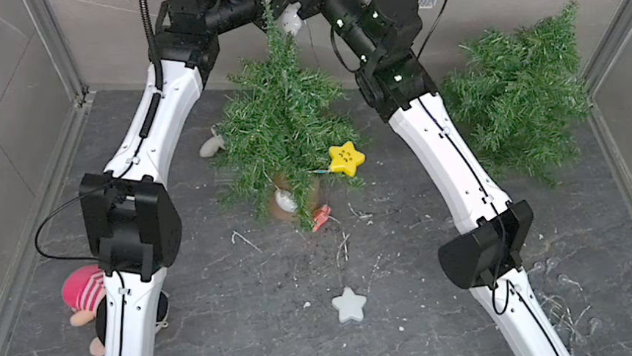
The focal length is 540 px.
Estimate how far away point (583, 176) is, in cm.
108.8
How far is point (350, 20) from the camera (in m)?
0.734
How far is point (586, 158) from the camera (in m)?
1.109
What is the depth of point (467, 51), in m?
0.881
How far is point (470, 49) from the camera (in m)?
0.877
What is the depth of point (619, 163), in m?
1.166
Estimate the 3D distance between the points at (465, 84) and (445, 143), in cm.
22.1
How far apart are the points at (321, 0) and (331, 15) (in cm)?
2.4
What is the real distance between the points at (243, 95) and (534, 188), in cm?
62.3
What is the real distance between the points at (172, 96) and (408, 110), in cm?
30.0
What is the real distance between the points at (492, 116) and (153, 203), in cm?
53.1
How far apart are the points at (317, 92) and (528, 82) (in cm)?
33.0
